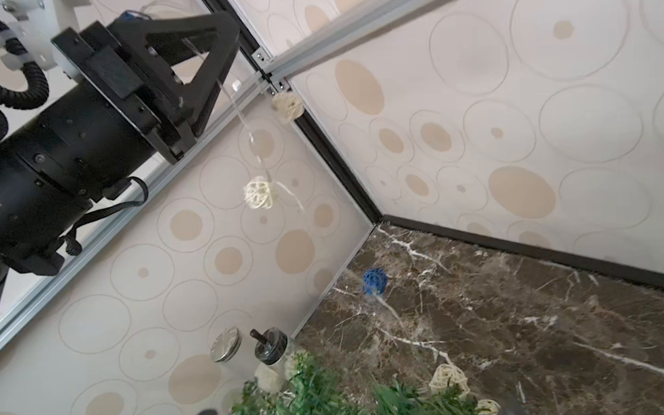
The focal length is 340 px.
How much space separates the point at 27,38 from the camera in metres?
0.239

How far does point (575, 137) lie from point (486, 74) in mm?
128

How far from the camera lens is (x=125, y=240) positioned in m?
0.651

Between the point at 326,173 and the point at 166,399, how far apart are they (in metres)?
0.583

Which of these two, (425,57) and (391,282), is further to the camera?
(391,282)

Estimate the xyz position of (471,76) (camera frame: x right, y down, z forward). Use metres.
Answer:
(0.180, -0.155, 0.430)

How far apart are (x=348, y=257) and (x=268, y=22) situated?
54.2 centimetres

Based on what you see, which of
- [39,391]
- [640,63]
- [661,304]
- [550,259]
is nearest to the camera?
[640,63]

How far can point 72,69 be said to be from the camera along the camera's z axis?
0.221m

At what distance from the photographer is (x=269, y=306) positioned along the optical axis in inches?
32.00

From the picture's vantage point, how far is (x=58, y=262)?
250mm

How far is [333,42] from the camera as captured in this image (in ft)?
1.679

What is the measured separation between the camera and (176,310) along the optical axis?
708 mm

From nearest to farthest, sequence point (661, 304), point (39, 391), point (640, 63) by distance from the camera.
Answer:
point (640, 63) < point (661, 304) < point (39, 391)

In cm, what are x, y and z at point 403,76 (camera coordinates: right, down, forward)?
(11.0, -18.1, 51.1)

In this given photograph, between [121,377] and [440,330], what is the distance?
2.006 feet

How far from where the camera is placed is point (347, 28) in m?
0.471

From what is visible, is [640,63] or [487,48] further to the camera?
[487,48]

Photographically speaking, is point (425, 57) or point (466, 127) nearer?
point (425, 57)

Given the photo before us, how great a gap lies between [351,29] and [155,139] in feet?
1.093

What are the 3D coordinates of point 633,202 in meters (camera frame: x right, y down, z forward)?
(0.375, -0.006, 0.391)

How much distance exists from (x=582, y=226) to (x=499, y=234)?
0.521 ft

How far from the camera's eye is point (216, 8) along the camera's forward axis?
2.210 ft
